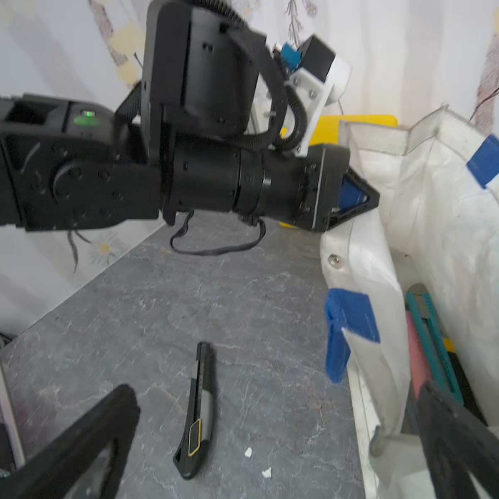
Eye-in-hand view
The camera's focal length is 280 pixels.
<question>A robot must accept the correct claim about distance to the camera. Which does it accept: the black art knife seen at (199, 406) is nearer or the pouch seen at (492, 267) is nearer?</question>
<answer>the pouch is nearer</answer>
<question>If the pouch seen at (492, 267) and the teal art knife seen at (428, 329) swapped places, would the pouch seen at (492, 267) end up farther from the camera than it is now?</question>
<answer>yes</answer>
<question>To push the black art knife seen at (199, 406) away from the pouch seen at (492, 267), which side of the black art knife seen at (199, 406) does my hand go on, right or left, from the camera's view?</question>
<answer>right</answer>
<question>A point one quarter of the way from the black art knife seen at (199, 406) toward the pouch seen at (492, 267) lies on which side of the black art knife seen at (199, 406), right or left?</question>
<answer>right</answer>
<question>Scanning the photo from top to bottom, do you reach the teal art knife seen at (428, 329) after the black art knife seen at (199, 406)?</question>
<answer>no</answer>
